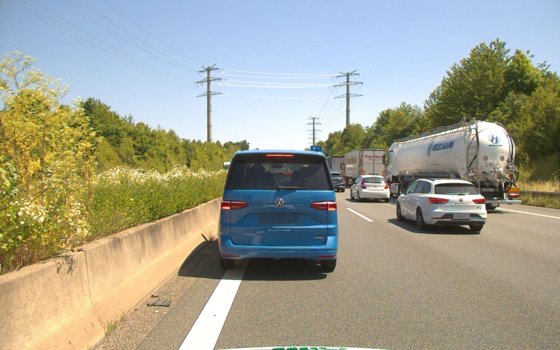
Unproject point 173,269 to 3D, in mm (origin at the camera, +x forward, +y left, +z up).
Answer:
(6999, 1654, -1382)

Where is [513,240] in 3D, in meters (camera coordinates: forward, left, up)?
(11.26, -5.48, -1.56)

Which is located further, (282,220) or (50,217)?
(282,220)

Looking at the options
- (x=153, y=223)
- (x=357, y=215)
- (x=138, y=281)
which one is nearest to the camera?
(x=138, y=281)

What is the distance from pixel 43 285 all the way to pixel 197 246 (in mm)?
5494

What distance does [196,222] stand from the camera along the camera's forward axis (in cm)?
969

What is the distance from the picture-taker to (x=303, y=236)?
22.7ft

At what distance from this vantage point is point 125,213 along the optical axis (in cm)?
584

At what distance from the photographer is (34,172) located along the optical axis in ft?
14.6

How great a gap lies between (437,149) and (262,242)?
18.4m

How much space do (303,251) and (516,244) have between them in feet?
20.7

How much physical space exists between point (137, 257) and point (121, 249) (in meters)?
0.59

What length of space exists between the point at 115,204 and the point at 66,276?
2.22m

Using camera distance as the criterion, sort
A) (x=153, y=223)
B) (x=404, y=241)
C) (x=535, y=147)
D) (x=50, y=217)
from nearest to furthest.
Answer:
(x=50, y=217)
(x=153, y=223)
(x=404, y=241)
(x=535, y=147)

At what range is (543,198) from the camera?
24449 millimetres

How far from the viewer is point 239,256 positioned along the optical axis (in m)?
6.85

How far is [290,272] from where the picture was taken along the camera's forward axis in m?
7.13

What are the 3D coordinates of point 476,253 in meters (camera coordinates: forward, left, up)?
(9.28, -3.78, -1.54)

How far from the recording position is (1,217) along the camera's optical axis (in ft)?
13.5

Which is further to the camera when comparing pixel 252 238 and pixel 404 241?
pixel 404 241

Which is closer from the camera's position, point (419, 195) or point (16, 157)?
point (16, 157)

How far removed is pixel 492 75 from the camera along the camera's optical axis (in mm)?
51531

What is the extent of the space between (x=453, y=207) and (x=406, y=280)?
612cm
